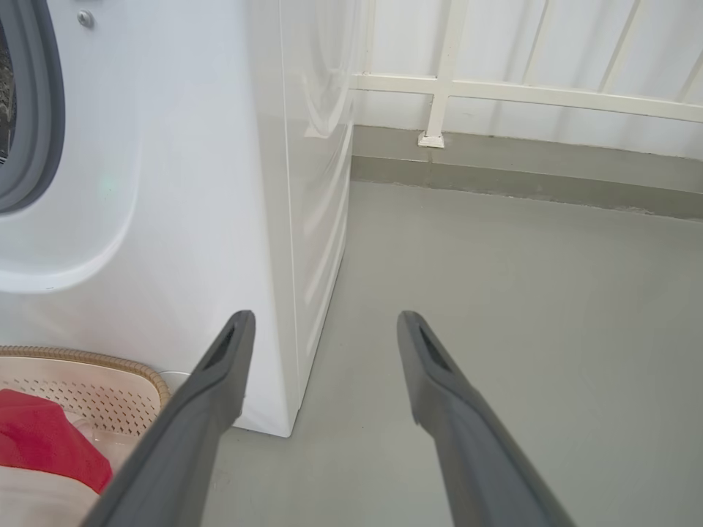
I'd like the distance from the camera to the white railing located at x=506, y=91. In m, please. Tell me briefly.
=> Around 1.036 m.
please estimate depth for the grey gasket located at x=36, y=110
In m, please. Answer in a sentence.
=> I'd say 0.226 m.
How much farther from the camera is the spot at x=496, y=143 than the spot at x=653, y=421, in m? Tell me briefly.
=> Estimated 0.631 m.
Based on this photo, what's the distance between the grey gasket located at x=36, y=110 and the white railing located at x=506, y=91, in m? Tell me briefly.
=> About 1.080 m, straight-line.
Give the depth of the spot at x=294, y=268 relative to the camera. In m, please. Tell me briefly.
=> 0.323 m, roughly.
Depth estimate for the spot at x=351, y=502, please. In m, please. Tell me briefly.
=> Estimated at 0.406 m.
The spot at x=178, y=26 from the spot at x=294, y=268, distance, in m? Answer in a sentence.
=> It's about 0.194 m.
